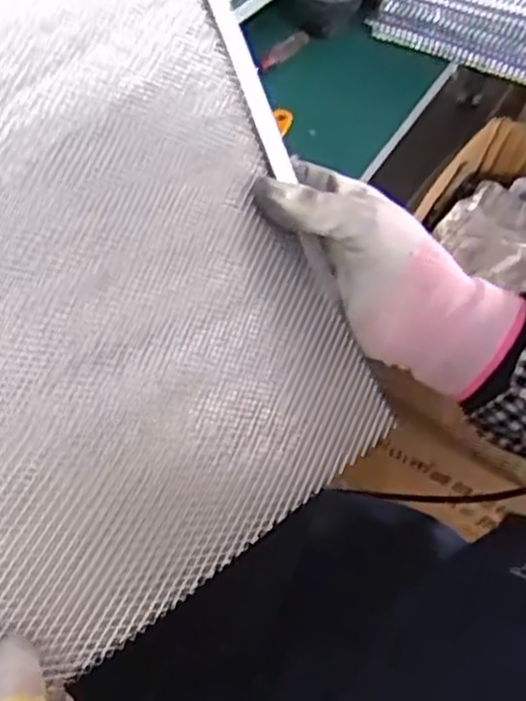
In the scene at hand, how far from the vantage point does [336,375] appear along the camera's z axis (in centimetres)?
42.8

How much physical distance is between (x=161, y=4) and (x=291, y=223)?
131mm

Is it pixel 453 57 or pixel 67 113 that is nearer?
pixel 67 113

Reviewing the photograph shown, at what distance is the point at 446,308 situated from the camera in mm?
422

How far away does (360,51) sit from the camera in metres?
0.744

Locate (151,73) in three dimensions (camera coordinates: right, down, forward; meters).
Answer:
(-0.059, -0.140, 0.382)

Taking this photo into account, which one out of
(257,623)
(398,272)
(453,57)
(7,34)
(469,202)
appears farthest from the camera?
(469,202)

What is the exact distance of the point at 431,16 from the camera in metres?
0.702

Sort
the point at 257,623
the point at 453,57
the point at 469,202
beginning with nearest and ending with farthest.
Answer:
the point at 257,623 < the point at 453,57 < the point at 469,202

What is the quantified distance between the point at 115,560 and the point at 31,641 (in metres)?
0.052

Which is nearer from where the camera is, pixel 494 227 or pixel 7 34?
pixel 7 34

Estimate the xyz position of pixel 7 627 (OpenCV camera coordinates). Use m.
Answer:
(-0.109, 0.119, 0.292)

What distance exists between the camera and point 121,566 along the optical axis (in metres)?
0.325

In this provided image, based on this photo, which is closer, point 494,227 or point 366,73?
point 366,73

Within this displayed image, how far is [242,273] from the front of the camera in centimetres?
40.5

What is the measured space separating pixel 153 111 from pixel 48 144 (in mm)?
65

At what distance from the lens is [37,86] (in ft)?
1.104

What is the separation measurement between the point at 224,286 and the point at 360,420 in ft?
0.358

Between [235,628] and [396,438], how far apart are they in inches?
17.06

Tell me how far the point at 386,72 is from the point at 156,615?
1.915 ft

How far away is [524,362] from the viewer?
41.7 centimetres

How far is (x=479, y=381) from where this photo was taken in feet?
1.412

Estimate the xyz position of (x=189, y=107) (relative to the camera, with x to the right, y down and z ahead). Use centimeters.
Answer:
(-4.1, -12.6, 39.5)
